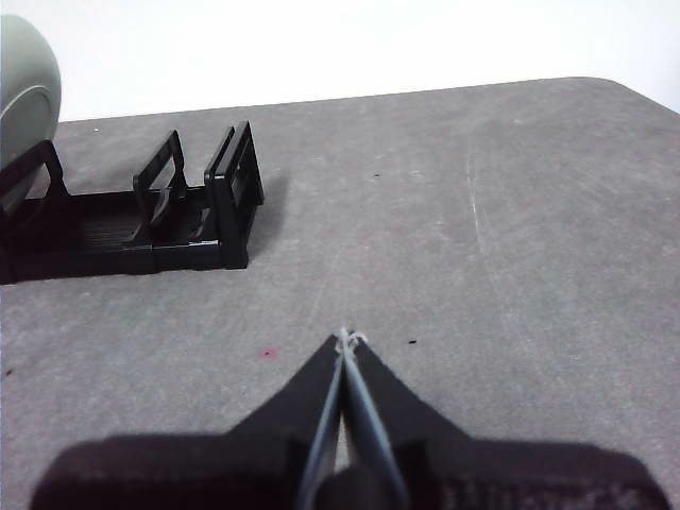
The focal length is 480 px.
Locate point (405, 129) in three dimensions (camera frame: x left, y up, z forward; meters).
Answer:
(-0.072, 0.157, 0.603)

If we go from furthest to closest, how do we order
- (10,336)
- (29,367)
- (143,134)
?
(143,134)
(10,336)
(29,367)

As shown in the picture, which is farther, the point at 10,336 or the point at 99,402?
the point at 10,336

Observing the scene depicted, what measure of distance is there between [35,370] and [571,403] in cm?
30.8

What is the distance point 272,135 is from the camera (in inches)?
24.34

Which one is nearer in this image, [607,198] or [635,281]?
[635,281]

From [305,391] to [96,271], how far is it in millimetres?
336

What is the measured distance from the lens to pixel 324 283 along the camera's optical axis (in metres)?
0.349

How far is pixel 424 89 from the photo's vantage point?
28.87 inches

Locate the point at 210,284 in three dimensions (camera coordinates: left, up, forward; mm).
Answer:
(103, -23, 358)

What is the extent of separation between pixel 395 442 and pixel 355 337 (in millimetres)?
54

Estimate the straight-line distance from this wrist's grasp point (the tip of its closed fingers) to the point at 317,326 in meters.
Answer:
0.179

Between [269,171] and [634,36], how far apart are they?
22.57 inches

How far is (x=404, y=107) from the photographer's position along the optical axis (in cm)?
67.3

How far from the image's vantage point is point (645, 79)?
72.4 cm

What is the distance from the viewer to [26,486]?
8.97 inches

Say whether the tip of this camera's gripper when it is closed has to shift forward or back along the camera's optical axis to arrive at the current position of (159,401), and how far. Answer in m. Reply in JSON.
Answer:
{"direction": "forward", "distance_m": 0.134}

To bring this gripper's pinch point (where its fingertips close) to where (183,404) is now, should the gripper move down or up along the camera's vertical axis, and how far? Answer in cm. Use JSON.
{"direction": "down", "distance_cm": 5.7}

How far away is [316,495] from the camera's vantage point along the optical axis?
84 mm

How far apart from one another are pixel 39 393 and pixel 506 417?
0.260 m

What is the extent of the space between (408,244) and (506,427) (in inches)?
6.85

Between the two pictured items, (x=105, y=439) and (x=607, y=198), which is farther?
(x=607, y=198)

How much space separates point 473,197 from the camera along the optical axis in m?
0.442

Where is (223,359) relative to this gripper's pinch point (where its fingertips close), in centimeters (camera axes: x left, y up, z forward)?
(7.6, -3.9, 15.7)

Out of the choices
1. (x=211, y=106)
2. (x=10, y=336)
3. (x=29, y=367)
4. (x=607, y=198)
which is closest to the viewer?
(x=29, y=367)

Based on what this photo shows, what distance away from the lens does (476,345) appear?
0.287 meters

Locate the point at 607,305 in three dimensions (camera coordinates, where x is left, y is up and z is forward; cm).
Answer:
(-16.6, -3.3, 30.9)
